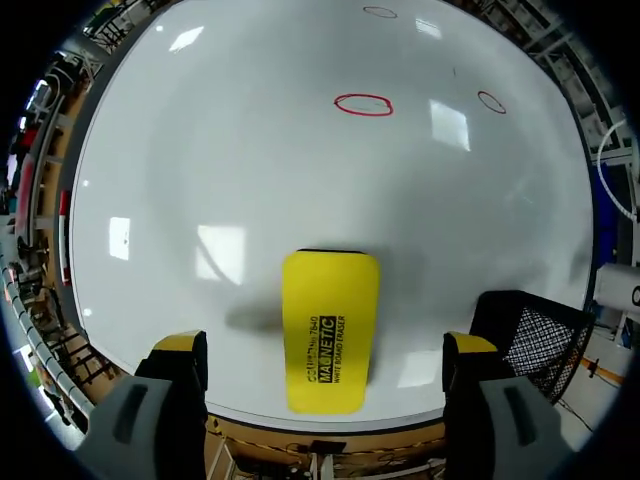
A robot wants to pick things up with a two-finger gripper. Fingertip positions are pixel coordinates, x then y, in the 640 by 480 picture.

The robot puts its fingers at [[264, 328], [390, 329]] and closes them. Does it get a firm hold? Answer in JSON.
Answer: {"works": true}

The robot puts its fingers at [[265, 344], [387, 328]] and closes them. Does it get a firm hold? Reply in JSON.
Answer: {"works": true}

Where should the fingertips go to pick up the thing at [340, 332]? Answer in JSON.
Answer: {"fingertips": [[274, 331], [380, 333]]}

